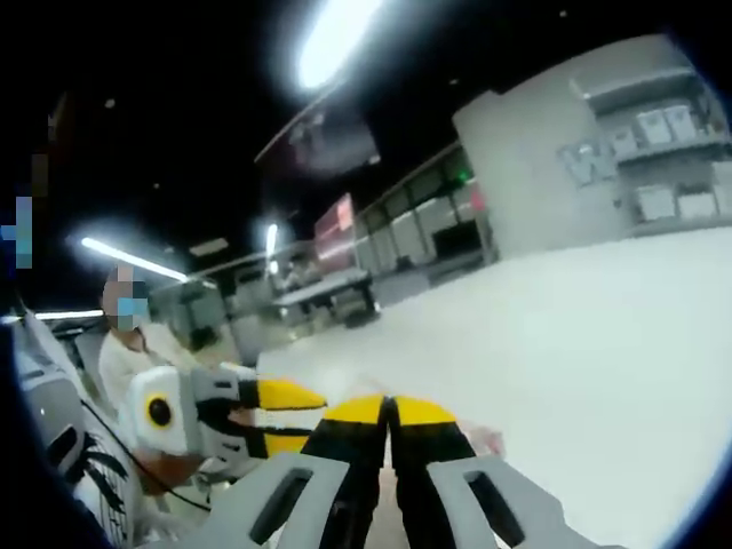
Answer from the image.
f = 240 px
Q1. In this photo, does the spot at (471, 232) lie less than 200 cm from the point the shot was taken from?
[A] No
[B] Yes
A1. [A] No

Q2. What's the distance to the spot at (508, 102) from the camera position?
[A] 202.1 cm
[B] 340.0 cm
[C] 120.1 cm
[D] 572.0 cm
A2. [A] 202.1 cm

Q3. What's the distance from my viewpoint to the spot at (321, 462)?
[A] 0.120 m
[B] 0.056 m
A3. [B] 0.056 m

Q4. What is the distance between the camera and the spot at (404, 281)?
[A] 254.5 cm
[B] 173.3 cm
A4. [A] 254.5 cm

